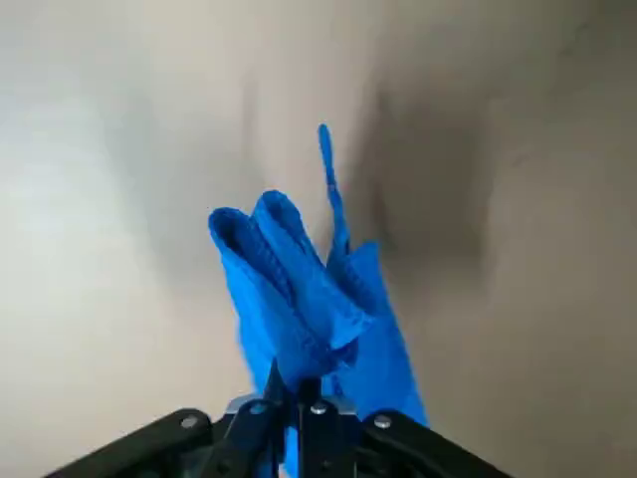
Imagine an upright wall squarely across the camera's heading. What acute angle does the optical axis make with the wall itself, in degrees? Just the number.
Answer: 25
